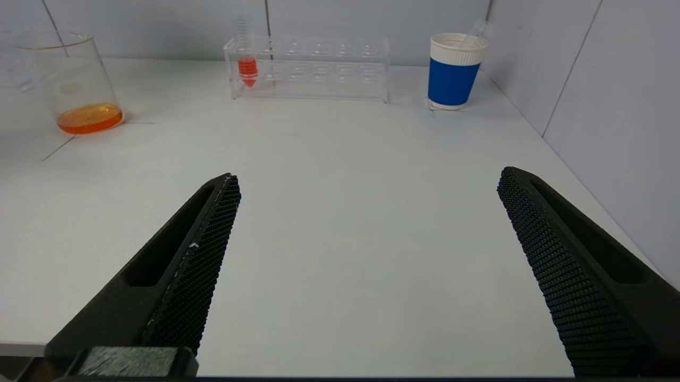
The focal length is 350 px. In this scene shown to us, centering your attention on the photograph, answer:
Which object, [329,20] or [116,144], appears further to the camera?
[329,20]

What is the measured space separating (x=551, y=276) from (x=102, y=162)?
44.1 cm

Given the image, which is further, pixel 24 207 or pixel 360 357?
pixel 24 207

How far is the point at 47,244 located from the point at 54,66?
0.21m

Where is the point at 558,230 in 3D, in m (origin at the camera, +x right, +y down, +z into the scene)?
(0.057, 0.009, 0.091)

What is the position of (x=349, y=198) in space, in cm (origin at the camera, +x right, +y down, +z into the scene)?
(0.7, 0.3, 34.2)

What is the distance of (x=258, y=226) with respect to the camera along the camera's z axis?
308mm

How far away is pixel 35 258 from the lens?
275 millimetres

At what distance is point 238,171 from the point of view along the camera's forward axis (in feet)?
1.24

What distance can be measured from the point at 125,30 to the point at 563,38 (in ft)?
2.37

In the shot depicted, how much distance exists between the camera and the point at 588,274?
7.9 cm

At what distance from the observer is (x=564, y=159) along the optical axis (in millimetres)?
404

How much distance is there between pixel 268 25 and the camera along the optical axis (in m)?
0.64

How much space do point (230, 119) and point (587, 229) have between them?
0.45m

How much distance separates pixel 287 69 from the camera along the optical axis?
60.9cm

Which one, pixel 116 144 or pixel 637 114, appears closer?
pixel 637 114

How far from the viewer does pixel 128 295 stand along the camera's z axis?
2.91 inches

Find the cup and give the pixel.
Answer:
(453,71)

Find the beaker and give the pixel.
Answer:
[75, 80]
